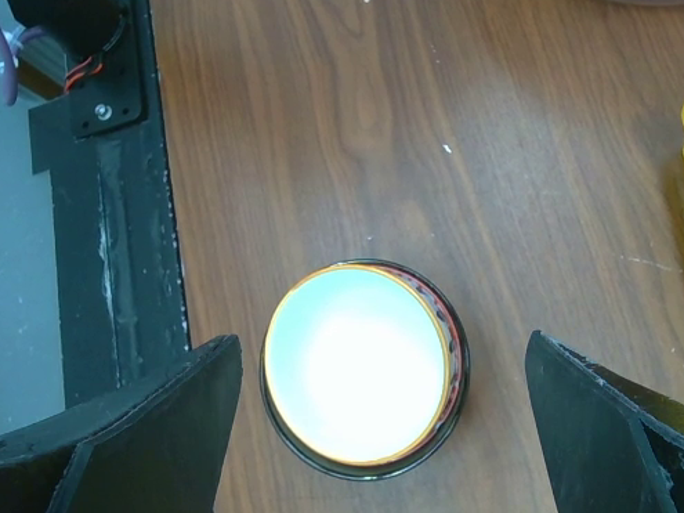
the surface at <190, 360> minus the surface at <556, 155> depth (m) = -0.259
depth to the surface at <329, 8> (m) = 0.464
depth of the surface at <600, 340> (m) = 0.343
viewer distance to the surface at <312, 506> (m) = 0.374
